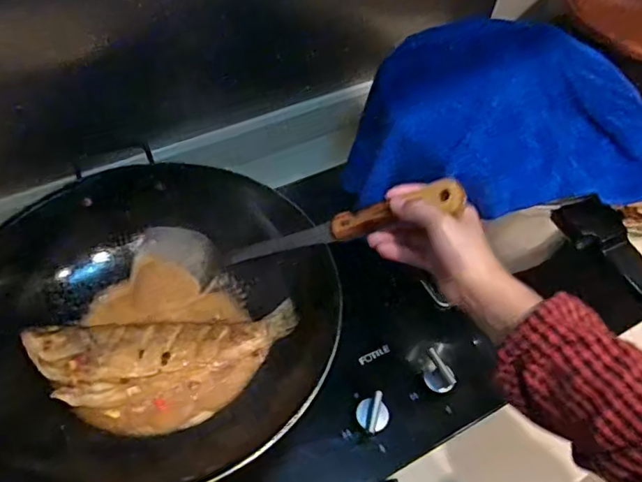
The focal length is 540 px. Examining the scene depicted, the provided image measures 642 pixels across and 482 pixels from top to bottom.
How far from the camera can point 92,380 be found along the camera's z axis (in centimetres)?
52.5

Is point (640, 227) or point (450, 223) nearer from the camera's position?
point (450, 223)

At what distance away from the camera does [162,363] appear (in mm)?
528

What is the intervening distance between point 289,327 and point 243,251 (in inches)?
4.23

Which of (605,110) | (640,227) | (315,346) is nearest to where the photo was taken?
(605,110)

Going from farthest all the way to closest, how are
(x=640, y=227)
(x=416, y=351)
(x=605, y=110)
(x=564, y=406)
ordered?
(x=640, y=227)
(x=416, y=351)
(x=605, y=110)
(x=564, y=406)

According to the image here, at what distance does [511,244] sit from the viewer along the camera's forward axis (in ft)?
1.94

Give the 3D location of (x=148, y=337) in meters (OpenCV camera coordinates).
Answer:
(-0.172, 0.096, 0.541)

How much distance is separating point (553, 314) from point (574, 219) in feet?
0.51

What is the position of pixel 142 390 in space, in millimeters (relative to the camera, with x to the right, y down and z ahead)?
(-170, 142, 515)

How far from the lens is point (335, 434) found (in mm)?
587

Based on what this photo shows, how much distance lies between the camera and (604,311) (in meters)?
0.53

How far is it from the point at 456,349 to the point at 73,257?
16.87 inches

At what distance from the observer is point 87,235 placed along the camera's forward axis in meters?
0.58

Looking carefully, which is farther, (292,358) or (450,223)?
(292,358)

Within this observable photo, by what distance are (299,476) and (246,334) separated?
6.12 inches

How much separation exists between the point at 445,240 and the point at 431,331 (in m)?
0.22

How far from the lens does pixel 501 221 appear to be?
23.37 inches

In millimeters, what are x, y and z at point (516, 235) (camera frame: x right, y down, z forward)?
(209, -6, 581)

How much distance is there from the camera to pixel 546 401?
15.96 inches

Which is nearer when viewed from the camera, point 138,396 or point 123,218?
point 138,396

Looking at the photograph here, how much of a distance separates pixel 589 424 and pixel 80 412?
42.8cm

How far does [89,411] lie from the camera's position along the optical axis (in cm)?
50.1
